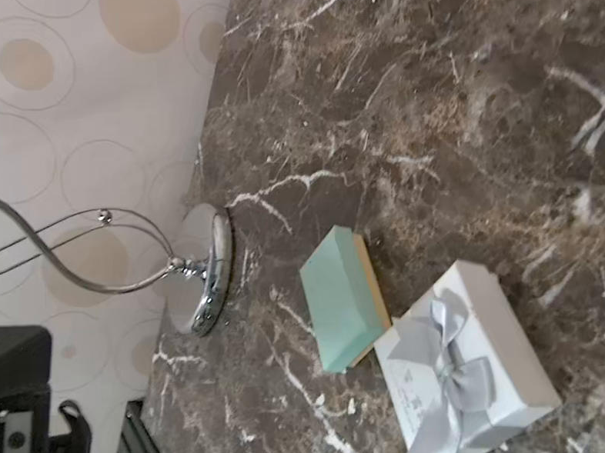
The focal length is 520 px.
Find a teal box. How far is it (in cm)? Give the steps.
Position in the image: (343, 294)
Edge pixels: (326, 236), (360, 357)
Size in the image = sqrt((360 - 326)^2 + (357 - 236)^2) = 126 px
True size: about 8.3 cm
Distance from the camera = focal length * true size / size in the image = 520 * 8.3 / 126 = 34.3 cm
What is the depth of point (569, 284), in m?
0.251
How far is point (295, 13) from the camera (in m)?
0.546
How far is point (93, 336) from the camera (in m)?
0.721
